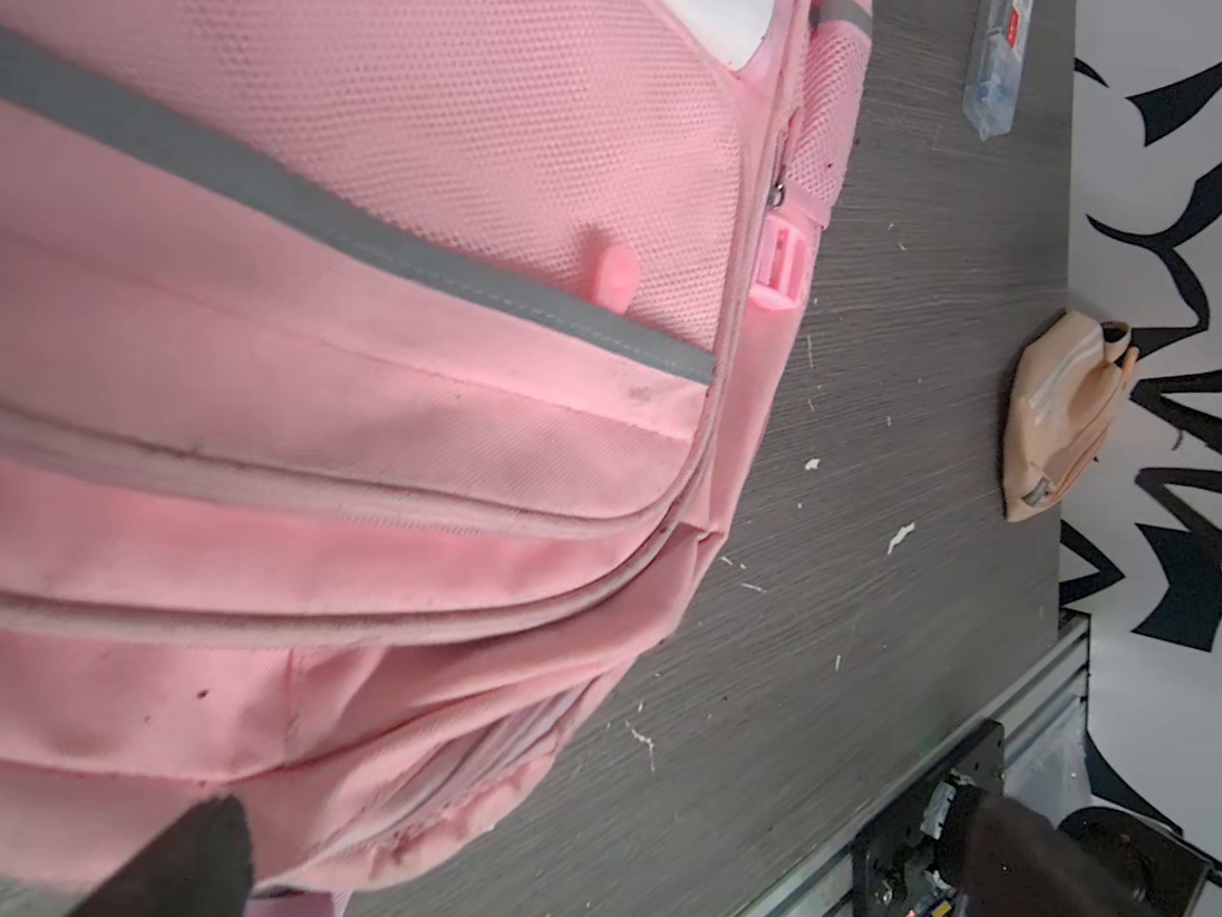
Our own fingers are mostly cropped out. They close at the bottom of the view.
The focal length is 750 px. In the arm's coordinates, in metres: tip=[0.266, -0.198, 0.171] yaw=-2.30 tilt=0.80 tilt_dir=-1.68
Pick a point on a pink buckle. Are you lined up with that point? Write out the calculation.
Pink buckle: at (783, 252)
Going straight down, the gripper lands at: (310, 655)
Error right in the image ~ 0.192 m
Error up in the image ~ 0.107 m
Image right, in the arm's axes = (cos(yaw), sin(yaw)) = (cos(-2.30), sin(-2.30)) = (-0.666, -0.746)
Image up, in the arm's axes = (-sin(yaw), cos(yaw)) = (0.746, -0.666)
Move = error right * image right + error up * image up = 0.192 * (-0.666, -0.746) + 0.107 * (0.746, -0.666) = (-0.048, -0.214) m
New position = tip + move = (0.266, -0.198) + (-0.048, -0.214) = (0.218, -0.412) m
Distance to move = sqrt((-0.048)**2 + (-0.214)**2) = 0.219 m
Lined up (within 0.02 m)? 0.219 >= 0.02, so no
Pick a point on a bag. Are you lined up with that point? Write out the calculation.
Bag: at (158, 252)
Going straight down, the gripper lands at: (310, 655)
Error right in the image ~ -0.031 m
Error up in the image ~ 0.078 m
Image right, in the arm's axes = (cos(yaw), sin(yaw)) = (cos(-2.30), sin(-2.30)) = (-0.666, -0.746)
Image up, in the arm's axes = (-sin(yaw), cos(yaw)) = (0.746, -0.666)
Move = error right * image right + error up * image up = -0.031 * (-0.666, -0.746) + 0.078 * (0.746, -0.666) = (0.079, -0.029) m
New position = tip + move = (0.266, -0.198) + (0.079, -0.029) = (0.345, -0.227) m
Distance to move = sqrt(0.079**2 + (-0.029)**2) = 0.084 m
Lined up (within 0.02 m)? 0.084 >= 0.02, so no
